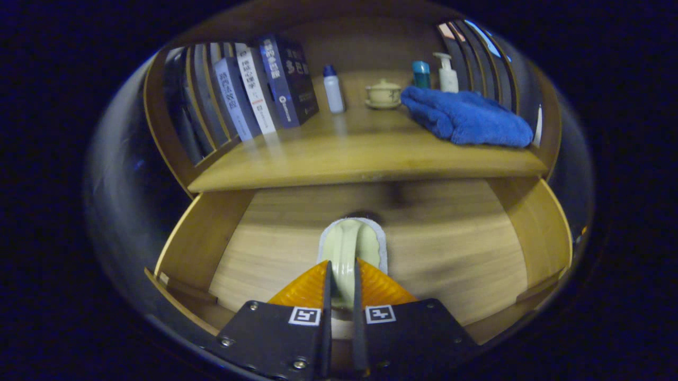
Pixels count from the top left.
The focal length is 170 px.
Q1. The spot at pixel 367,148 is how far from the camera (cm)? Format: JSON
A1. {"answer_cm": 18.3}

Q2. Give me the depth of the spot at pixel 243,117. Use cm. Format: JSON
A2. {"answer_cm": 26.9}

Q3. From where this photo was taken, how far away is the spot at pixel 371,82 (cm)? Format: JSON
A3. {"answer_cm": 34.1}

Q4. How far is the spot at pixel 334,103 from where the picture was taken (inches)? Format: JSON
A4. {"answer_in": 12.4}

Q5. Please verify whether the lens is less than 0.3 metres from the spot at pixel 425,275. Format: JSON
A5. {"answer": true}

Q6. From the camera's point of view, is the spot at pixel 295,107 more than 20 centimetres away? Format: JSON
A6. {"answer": true}

